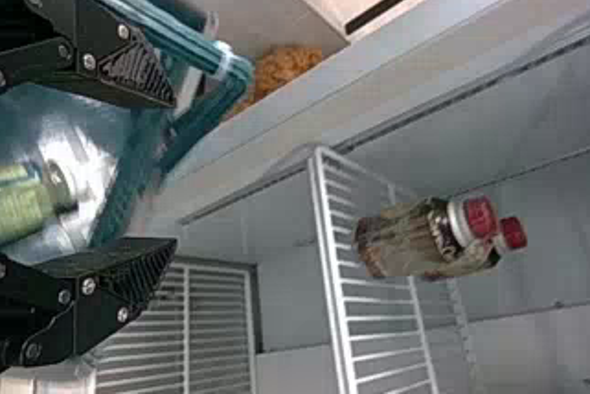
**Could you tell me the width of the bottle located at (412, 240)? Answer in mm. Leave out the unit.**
64

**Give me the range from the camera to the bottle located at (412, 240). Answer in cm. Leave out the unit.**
36.1

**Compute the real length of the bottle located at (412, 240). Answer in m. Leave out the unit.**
0.128

